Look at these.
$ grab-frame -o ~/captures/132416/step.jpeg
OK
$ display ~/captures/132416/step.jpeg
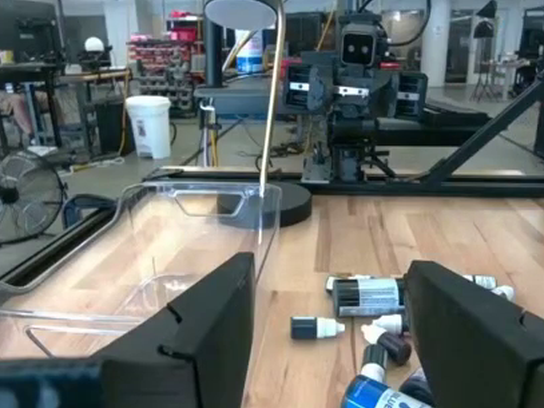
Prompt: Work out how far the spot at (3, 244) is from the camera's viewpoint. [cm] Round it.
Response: 254

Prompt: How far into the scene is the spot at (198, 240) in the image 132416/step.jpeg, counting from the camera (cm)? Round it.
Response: 47

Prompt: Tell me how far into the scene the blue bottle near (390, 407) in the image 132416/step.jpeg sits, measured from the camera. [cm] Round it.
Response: 26

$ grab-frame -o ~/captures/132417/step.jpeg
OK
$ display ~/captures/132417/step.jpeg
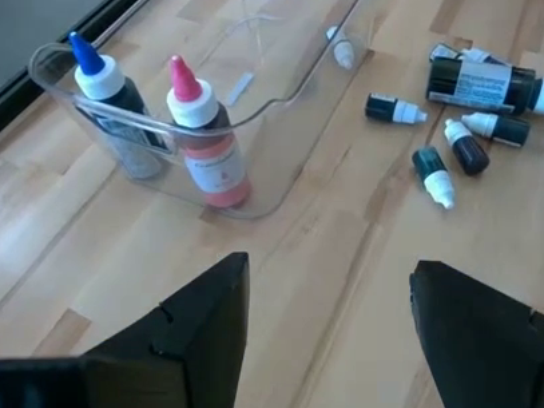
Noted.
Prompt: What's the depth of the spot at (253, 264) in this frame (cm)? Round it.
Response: 30

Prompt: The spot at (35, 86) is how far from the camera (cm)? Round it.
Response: 43

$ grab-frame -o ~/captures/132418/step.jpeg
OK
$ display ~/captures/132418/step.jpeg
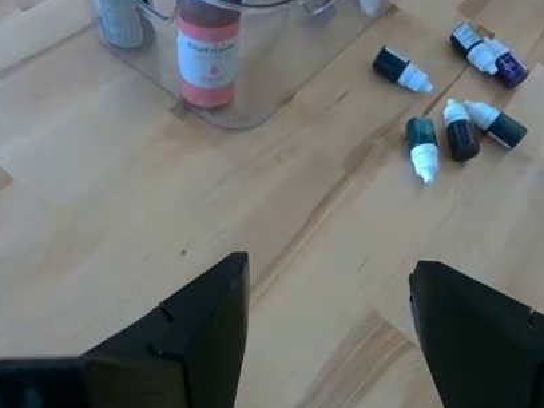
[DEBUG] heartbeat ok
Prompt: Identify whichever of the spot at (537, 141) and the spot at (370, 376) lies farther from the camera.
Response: spot at (537, 141)

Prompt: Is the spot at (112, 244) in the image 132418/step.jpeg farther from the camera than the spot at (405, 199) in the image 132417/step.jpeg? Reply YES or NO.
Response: NO

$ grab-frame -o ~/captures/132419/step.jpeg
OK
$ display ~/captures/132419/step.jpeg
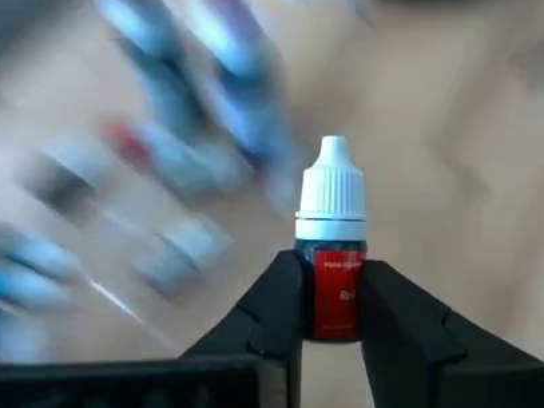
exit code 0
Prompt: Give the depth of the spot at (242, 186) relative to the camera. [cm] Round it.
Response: 26

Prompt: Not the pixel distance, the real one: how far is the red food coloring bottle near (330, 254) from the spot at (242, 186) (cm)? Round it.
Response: 17

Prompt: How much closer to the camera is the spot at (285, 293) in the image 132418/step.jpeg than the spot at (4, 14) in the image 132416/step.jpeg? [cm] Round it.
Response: 303

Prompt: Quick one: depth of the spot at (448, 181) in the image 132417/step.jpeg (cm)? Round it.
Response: 29

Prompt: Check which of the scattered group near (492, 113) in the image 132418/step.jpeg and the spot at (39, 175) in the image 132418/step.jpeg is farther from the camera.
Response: scattered group near (492, 113) in the image 132418/step.jpeg

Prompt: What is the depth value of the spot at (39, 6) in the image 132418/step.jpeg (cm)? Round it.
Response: 31

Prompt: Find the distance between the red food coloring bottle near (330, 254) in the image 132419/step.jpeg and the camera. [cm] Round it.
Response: 9

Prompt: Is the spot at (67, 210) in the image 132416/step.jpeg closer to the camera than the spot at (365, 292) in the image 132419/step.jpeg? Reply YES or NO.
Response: NO

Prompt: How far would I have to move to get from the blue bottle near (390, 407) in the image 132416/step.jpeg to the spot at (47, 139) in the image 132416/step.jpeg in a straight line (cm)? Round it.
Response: 418

